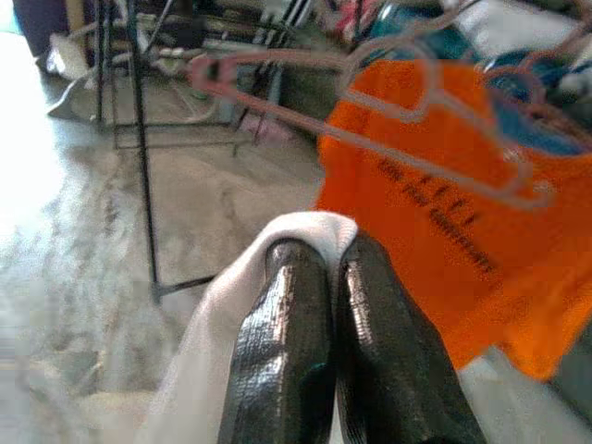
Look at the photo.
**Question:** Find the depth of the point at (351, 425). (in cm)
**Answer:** Around 6.5 centimetres.

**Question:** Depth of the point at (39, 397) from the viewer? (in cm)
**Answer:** Around 72.2 centimetres.

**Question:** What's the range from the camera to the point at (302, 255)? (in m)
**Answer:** Around 0.080 metres.

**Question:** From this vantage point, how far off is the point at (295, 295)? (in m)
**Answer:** Around 0.070 metres.

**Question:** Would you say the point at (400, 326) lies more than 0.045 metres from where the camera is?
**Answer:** Yes.

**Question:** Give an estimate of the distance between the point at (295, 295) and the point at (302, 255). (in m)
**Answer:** Around 0.013 metres.

